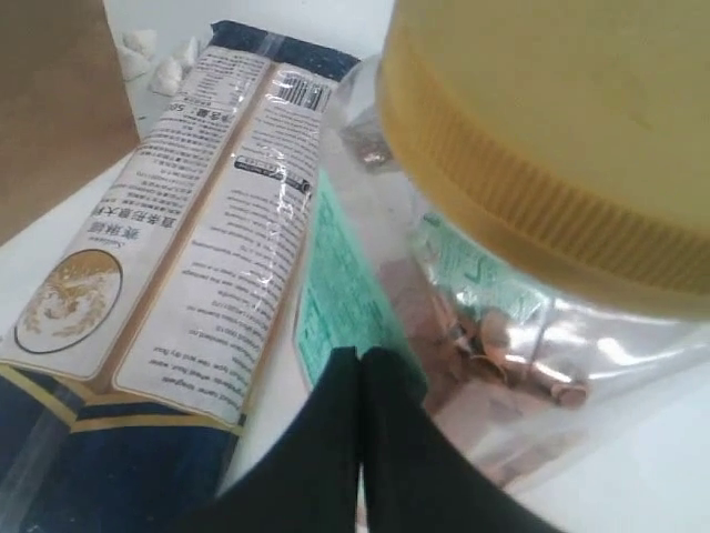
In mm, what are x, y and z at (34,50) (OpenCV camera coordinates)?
(-109, -66, 189)

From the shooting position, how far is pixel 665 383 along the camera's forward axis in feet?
0.783

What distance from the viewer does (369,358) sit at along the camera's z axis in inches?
4.28

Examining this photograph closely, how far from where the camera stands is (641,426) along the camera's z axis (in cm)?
22.4

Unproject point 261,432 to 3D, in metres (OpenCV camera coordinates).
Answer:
(-0.034, 0.069, 0.199)

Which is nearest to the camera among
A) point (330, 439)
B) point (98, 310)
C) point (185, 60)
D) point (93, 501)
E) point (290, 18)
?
point (330, 439)

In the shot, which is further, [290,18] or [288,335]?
[290,18]

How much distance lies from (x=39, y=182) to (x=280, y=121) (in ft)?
0.351

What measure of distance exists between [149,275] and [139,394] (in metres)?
0.045

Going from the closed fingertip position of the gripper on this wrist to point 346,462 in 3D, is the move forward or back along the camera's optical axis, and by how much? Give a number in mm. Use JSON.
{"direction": "back", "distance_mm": 44}

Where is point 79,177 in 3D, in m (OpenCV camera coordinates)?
(-0.123, -0.029, 0.246)

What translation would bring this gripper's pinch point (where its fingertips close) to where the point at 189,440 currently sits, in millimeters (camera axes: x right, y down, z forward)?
(-53, 30, 52)

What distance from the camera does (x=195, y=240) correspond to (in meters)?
0.213

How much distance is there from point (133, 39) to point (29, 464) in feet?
0.759

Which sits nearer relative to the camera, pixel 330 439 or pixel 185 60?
pixel 330 439

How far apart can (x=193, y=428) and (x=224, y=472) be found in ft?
0.063

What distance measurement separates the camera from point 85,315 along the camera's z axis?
187 millimetres

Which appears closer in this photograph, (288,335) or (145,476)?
(145,476)

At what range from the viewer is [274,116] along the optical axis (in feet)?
0.879

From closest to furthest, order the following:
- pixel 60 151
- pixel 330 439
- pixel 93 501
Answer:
1. pixel 330 439
2. pixel 93 501
3. pixel 60 151

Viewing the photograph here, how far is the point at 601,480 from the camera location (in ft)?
0.684

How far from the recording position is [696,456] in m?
0.219

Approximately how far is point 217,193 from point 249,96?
6.8 centimetres

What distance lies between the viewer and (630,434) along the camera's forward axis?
22.2 cm

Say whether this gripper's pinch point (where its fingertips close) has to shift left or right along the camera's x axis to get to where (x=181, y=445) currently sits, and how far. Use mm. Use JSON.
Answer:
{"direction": "left", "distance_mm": 55}

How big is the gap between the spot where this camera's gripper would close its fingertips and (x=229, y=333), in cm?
8.8

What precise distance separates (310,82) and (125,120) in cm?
9.4
